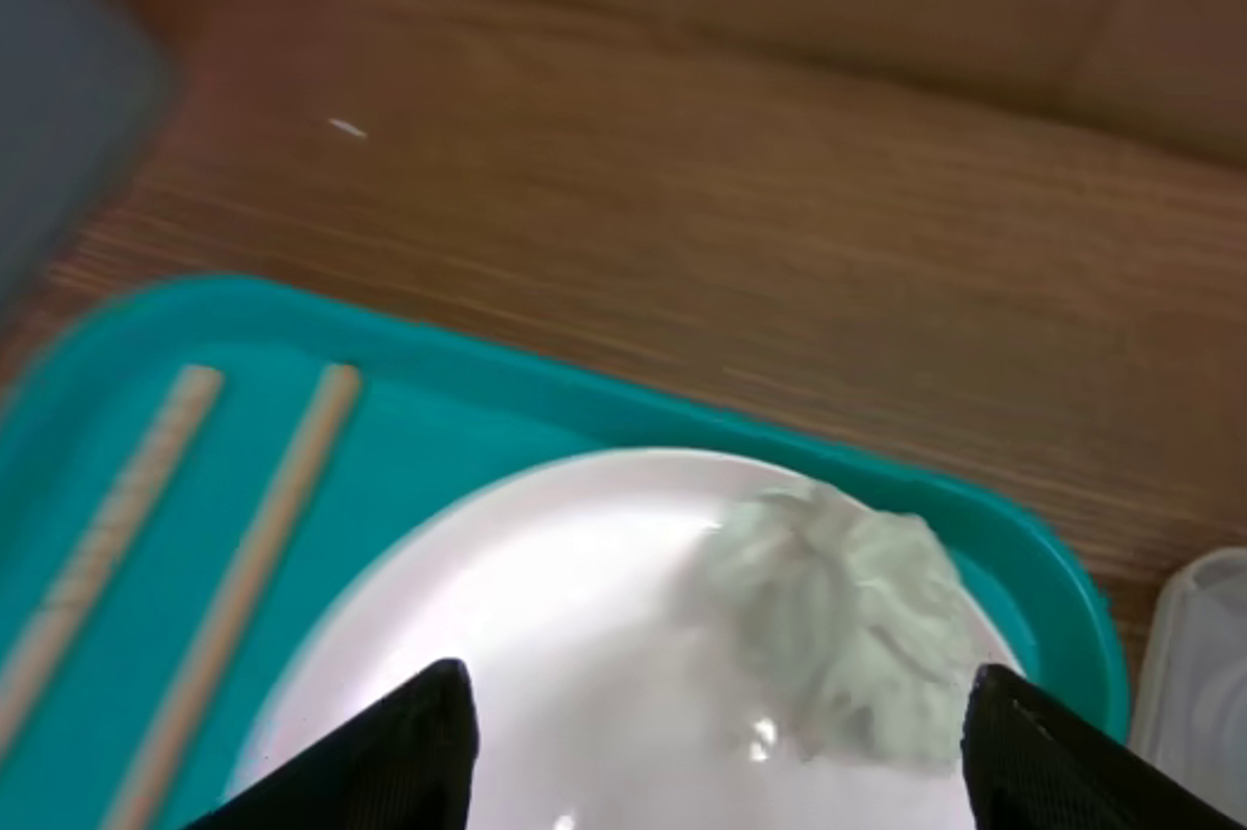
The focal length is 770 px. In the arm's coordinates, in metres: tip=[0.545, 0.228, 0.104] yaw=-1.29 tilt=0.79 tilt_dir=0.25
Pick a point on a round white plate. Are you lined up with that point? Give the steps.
Round white plate: at (636, 762)
Spot straight below the gripper: (704, 711)
Error right in the image: about -0.016 m
Error up in the image: about -0.011 m
Image right, in the arm's axes = (cos(yaw), sin(yaw)) = (cos(-1.29), sin(-1.29)) = (0.277, -0.961)
Image up, in the arm's axes = (-sin(yaw), cos(yaw)) = (0.961, 0.277)
Move = error right * image right + error up * image up = -0.016 * (0.277, -0.961) + (-0.011) * (0.961, 0.277) = (-0.015, 0.012) m
New position = tip + move = (0.545, 0.228) + (-0.015, 0.012) = (0.530, 0.240) m
Distance to move = sqrt((-0.015)^2 + 0.012^2) = 0.019 m
Lined up (within 0.02 m)? 0.019 < 0.02, so yes
